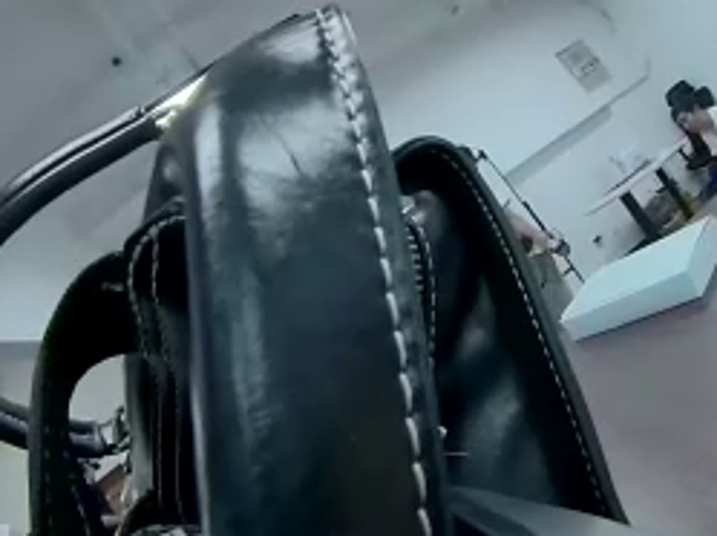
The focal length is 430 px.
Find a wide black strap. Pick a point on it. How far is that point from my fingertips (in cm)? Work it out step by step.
Where the fingertips would meet: at (400, 477), depth ≈ 10.7 cm
Wide black strap: at (332, 376), depth ≈ 8.9 cm
Forward = object depth - fingertip depth = 8.9 - 10.7 = -1.8 cm
Right of the fingertips ≈ -1.3 cm
Down from the fingertips ≈ -3.1 cm
Distance = sqrt(forward^2 + right^2 + down^2) = sqrt((-1.8)^2 + (-1.3)^2 + (-3.1)^2) = 3.8 cm
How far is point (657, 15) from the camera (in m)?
3.830
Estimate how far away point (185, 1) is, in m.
2.335
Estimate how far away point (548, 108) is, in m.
4.176
